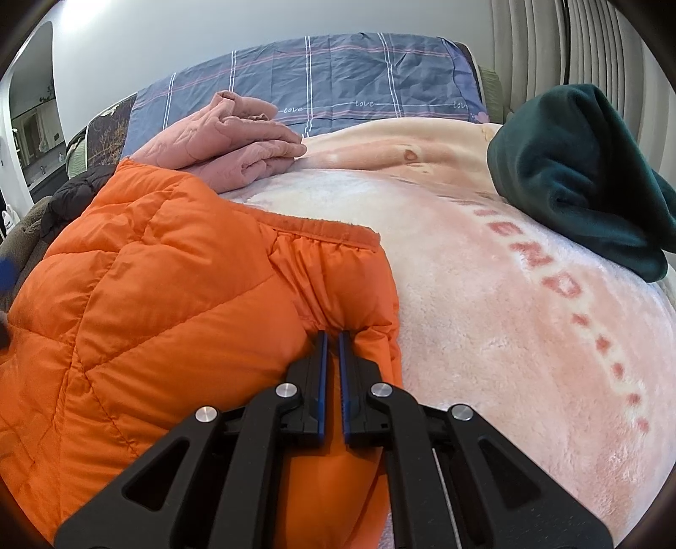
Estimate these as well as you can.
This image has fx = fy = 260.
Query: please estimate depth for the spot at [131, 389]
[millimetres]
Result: About 61 mm from the camera.
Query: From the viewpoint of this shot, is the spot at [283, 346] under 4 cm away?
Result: no
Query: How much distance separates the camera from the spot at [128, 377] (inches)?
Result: Roughly 2.4 in from the viewpoint.
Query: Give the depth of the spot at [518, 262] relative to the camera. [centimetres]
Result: Roughly 13.7 cm from the viewpoint.
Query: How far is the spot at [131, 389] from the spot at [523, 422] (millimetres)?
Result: I'd say 149 mm.
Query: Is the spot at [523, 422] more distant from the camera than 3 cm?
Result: yes
